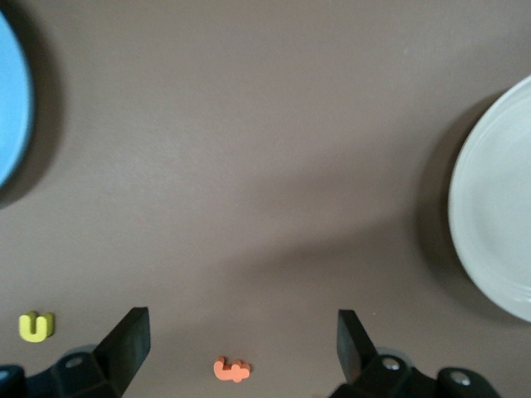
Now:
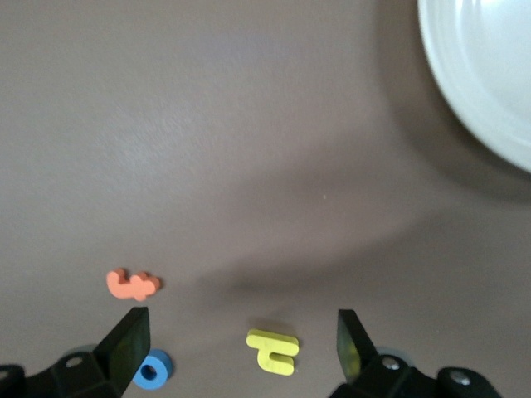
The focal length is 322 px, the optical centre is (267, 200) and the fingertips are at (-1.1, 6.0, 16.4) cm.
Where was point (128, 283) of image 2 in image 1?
[229, 369]
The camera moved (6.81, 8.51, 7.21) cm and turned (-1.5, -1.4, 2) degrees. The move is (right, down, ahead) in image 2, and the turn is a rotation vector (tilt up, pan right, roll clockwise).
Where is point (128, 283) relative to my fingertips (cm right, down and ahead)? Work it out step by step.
Same point in image 1: (229, 369)
Lens distortion: small
Corrected for the turn = (229, 369) rotated by (1.5, 1.4, -2) degrees = (243, 359)
Parallax in x = 243 - 128 = 115 px
Pixels from centre = 243 - 267 = -24 px
Depth = (focal length * move right - pixels from centre * move ahead) / parallax = (322 * 6.81 - (-24) * 7.21) / 115 = (2192.82 - (-173.04)) / 115 = 2365.86 / 115 = 20.6 cm
Right of the camera = (x - centre x) * depth / focal length = (128 - 267) * 20.6 / 322 = -8.9 cm
Down from the camera = (y - centre y) * depth / focal length = (283 - 200) * 20.6 / 322 = 5.3 cm
From the fingertips = (right, down, depth) - fingertips = (-8.9, 5.3, 20.6) - (-1.1, 6.0, 16.4) = (-7.8, -0.7, 4.2) cm
Between the fingers? no
